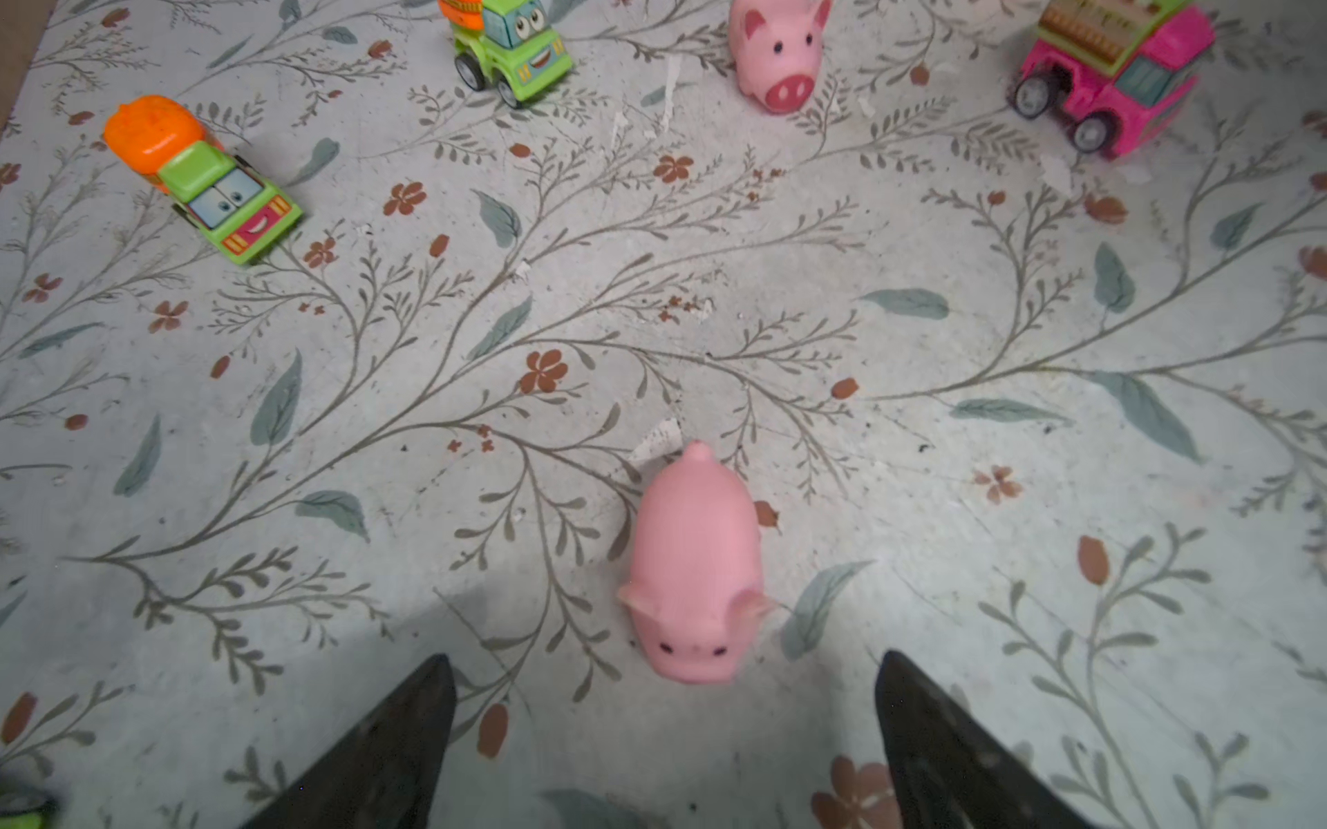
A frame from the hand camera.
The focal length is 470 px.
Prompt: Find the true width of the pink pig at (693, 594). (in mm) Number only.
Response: 29

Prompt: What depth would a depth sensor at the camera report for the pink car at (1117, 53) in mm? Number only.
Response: 141

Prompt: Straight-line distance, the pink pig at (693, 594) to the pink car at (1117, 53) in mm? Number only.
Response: 196

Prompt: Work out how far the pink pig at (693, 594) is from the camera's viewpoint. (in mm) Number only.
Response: 97

